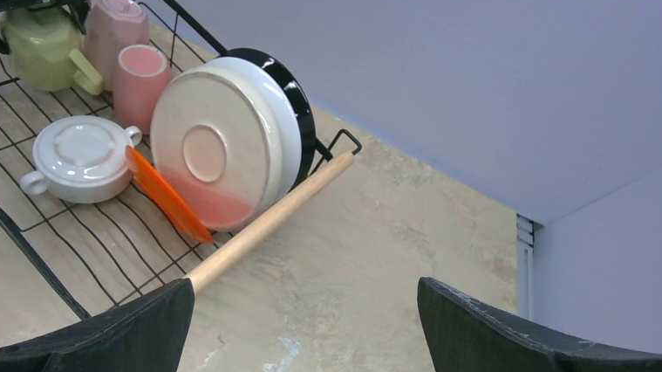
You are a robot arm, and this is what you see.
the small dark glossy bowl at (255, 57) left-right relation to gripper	left
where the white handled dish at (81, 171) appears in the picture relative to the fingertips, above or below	above
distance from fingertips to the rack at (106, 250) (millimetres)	394
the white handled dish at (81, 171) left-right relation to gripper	left
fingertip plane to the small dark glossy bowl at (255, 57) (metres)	0.36
